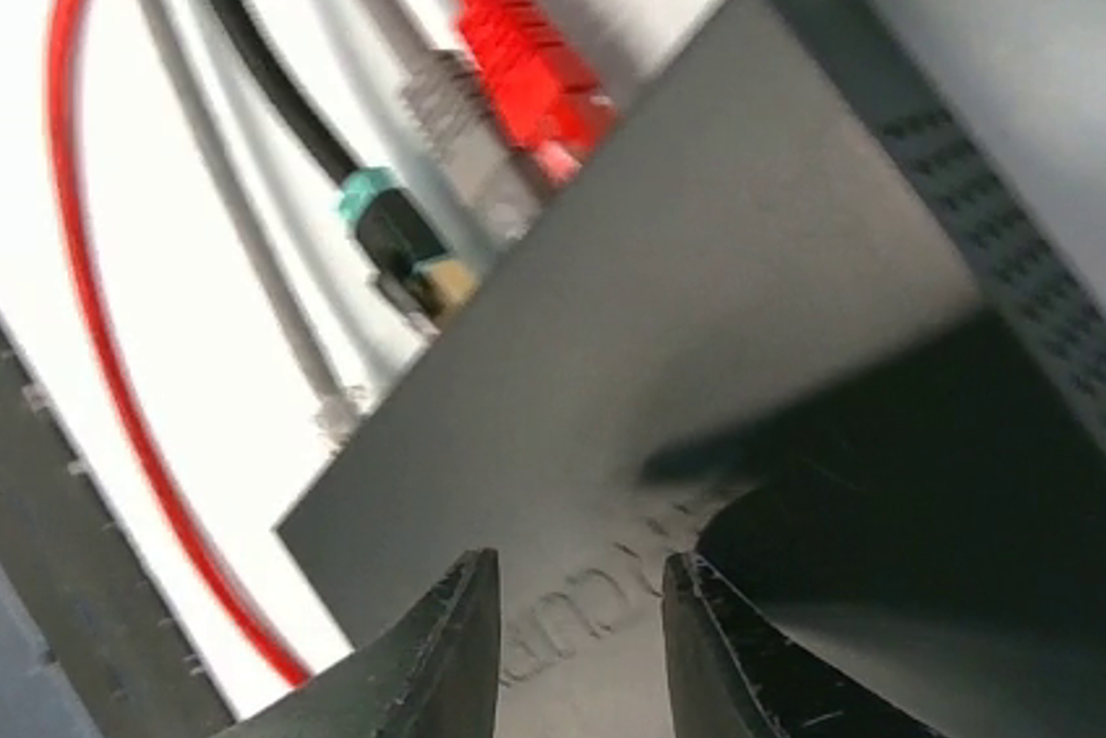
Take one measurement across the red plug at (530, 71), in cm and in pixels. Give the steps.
Physical size ≈ 1.3 cm
Opposite edges: (494, 102), (563, 43)
Size in pixels = √((563 - 494)² + (102 - 43)²) = 91 px
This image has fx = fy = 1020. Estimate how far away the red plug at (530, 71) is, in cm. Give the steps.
Distance = focal length · physical size / size in pixels = 1020 · 1.3 / 91 = 14.6 cm
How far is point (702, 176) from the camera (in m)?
0.127
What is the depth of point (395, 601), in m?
0.206
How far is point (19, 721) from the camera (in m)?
0.487
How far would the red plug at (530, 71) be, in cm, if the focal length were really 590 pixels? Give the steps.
Distance = focal length · physical size / size in pixels = 590 · 1.3 / 91 = 8.4 cm
